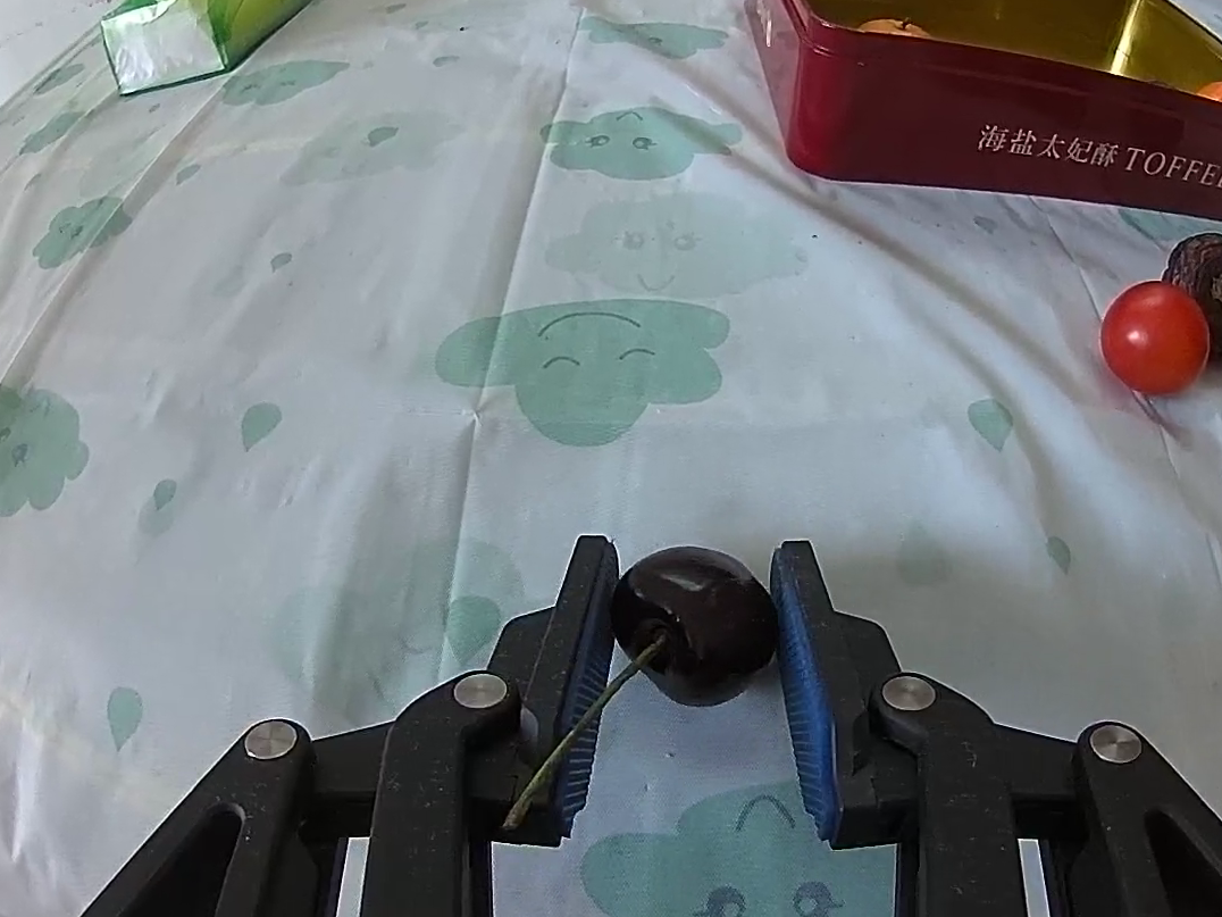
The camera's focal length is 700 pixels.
From the image, the width of the dark cherry is estimated at 0.026 m.
From the look of it, the red tomato at x=1156, y=333 is 0.148 m from the camera.
